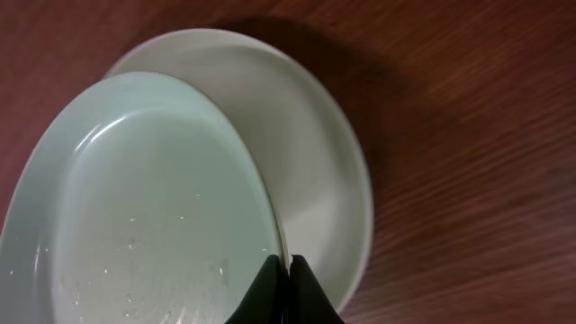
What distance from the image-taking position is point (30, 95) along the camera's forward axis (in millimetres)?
241

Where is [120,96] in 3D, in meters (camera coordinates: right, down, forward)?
(-0.084, -0.033, 0.148)

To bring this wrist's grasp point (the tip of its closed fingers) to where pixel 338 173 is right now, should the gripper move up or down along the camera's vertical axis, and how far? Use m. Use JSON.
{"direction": "up", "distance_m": 0.028}

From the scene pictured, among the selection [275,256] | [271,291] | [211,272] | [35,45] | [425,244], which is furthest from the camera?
[35,45]

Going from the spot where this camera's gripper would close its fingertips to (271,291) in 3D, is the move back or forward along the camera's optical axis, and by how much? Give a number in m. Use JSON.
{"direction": "back", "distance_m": 0.027}

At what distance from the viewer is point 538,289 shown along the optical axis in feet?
0.43

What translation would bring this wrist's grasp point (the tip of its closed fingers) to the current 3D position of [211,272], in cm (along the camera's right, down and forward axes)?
(-3.1, 1.2, 2.8)

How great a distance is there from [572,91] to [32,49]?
0.34 meters

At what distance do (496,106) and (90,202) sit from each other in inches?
8.24

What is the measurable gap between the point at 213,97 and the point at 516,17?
148 mm

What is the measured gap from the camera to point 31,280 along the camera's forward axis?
16.8 centimetres

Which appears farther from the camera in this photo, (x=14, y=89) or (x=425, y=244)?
(x=14, y=89)

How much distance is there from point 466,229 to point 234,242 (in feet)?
0.36

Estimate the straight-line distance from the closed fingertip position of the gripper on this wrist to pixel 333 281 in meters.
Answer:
0.08

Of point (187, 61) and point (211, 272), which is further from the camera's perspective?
point (187, 61)

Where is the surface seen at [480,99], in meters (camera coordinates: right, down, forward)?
(0.086, -0.027, 0.128)

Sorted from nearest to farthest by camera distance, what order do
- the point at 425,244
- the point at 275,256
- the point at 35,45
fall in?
the point at 275,256 < the point at 425,244 < the point at 35,45

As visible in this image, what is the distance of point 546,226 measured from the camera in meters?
0.13

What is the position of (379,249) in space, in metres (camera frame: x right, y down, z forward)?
(0.050, 0.047, 0.155)

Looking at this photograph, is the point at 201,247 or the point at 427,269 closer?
the point at 201,247

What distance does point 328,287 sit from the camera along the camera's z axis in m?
0.17

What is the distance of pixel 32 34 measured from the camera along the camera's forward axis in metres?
0.23

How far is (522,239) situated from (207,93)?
17.5 cm

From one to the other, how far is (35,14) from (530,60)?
32.1 centimetres

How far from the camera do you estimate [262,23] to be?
160 millimetres

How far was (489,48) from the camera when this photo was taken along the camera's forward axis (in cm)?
12.4

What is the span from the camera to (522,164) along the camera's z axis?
4.97 inches
